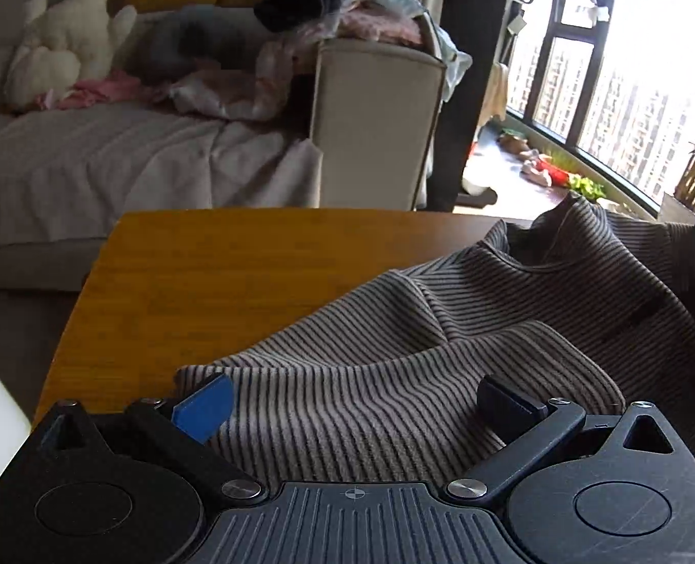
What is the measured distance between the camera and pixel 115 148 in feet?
2.074

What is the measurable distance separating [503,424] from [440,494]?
0.201ft

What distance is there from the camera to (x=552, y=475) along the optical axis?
60 millimetres

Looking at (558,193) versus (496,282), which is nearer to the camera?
(496,282)

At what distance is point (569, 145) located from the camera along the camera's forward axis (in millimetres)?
2499

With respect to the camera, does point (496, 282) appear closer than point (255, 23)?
Yes

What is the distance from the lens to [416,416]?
14.3 cm

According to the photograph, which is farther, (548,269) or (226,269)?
(226,269)

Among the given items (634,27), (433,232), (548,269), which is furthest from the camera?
(634,27)

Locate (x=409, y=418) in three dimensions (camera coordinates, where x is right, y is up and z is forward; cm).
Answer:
(2.4, -5.3, 14.3)

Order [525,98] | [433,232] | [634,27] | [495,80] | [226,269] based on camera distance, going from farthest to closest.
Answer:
[525,98], [634,27], [495,80], [433,232], [226,269]

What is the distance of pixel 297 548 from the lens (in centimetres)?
4.7

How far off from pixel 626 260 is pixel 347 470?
0.186 m

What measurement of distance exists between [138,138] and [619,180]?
2.582m

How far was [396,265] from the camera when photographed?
0.272 m

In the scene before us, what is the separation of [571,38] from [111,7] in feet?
10.254

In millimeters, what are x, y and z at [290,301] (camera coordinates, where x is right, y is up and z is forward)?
(-34, -11, 227)

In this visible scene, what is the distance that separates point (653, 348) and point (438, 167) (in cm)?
125.7

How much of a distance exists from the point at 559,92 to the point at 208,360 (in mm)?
3414

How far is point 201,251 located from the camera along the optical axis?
25.5 centimetres

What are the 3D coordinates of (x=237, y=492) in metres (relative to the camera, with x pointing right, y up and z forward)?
(-0.020, -0.038, 0.061)

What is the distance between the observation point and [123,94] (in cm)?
85.4

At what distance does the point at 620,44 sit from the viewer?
1.773m
